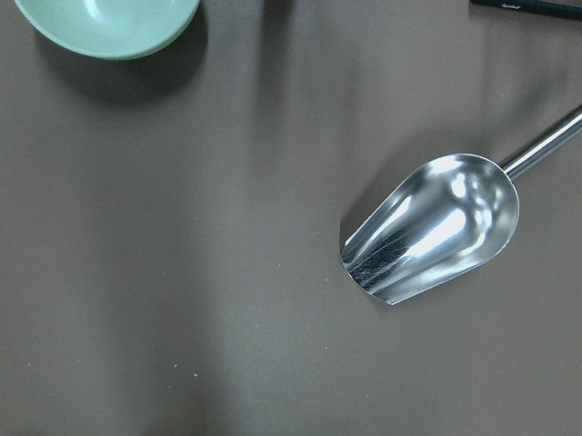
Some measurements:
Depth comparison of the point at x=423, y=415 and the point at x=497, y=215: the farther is the point at x=423, y=415.
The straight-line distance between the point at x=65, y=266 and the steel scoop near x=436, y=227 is 31.6 cm.
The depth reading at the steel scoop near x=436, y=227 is 35.7 cm.
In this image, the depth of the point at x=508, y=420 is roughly 40.5 cm.
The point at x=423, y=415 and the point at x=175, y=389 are 23.1 cm apart.
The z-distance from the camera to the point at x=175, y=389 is 37.4 cm.
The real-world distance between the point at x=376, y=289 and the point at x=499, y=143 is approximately 17.2 cm.
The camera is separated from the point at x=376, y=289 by 37.1 cm.
